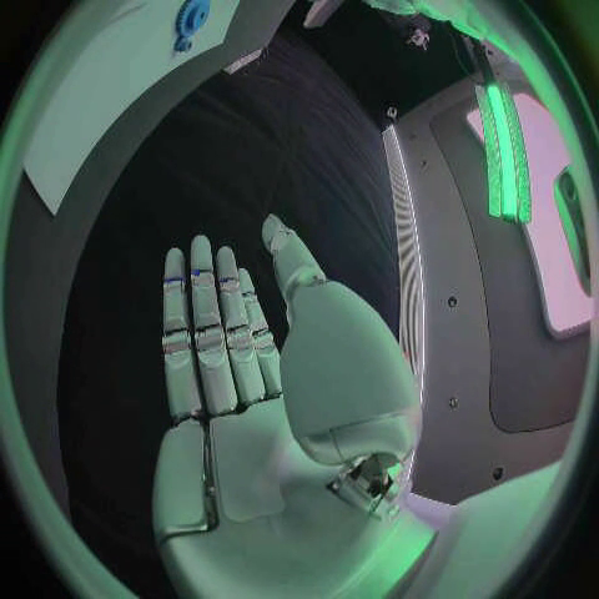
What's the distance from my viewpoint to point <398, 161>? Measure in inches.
69.0in
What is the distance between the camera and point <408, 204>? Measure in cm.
160.4cm
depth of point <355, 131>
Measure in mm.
1374mm
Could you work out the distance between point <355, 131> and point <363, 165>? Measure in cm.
37.4cm
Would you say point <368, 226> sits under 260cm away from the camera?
Yes
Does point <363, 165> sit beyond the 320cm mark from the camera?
No
